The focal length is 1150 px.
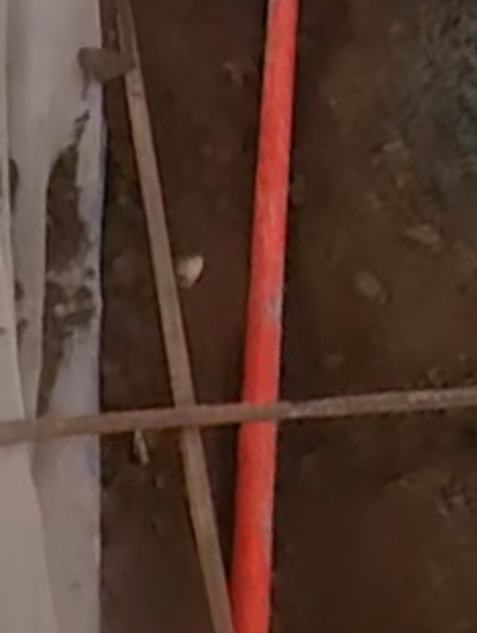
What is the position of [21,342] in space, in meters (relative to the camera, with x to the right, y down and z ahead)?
(-0.114, 0.014, 0.596)

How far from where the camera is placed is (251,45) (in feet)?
2.705

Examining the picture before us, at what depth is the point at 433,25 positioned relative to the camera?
2.783 feet

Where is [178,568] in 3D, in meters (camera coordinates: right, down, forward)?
(-0.029, 0.121, 0.553)

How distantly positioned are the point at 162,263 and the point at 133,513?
158 mm

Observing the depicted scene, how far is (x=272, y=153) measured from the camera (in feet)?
2.486

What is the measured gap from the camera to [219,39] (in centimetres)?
81.0

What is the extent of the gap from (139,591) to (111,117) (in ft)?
1.021

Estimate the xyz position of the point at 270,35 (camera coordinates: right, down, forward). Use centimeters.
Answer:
(2.2, -20.2, 82.3)

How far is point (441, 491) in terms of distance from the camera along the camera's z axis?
0.620 meters

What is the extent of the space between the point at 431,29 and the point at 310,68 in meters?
0.090

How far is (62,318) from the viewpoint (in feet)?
2.086

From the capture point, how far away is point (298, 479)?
2.186 ft

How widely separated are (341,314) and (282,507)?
121 millimetres

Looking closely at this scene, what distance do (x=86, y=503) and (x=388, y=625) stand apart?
0.170m

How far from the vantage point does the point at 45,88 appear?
0.697 metres

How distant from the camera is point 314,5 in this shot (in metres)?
0.902
